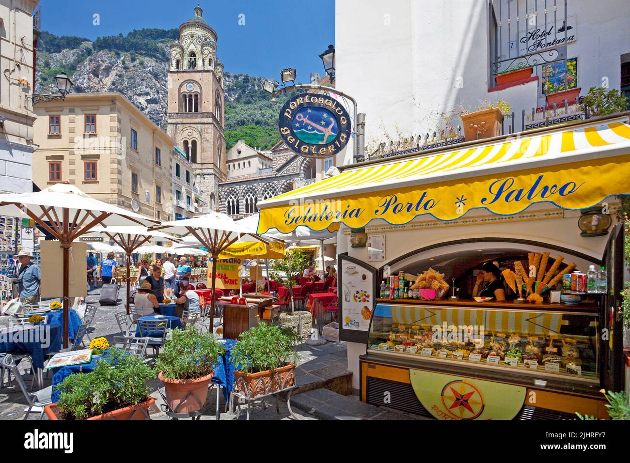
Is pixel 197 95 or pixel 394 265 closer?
pixel 394 265

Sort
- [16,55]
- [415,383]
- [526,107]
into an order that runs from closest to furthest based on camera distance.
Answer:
[415,383]
[526,107]
[16,55]

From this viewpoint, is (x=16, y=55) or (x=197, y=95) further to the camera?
(x=197, y=95)

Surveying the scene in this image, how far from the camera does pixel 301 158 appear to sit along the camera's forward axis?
49688 millimetres

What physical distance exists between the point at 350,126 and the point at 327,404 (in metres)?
4.24

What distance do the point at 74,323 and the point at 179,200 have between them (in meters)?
33.5

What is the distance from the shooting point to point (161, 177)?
109 feet

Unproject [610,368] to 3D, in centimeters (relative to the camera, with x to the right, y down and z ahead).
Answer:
(233, 108, 296)

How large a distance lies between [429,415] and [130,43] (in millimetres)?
57394

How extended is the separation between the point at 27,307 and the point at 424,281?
789 centimetres

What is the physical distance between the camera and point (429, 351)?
426 cm

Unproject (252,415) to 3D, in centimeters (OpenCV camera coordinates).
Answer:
(-71, 210, 430)

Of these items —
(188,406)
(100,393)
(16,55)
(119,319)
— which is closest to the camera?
(100,393)

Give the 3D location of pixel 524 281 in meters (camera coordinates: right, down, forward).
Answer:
(2.30, 0.55, 4.13)

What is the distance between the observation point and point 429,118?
7.00 m

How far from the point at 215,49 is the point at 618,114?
58.5m

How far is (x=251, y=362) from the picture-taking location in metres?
3.81

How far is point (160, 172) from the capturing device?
108 ft

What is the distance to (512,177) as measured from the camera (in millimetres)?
3072

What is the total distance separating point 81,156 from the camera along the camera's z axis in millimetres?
25016

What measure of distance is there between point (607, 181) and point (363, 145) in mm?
3873

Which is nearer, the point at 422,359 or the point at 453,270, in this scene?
the point at 422,359

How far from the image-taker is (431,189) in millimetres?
3412
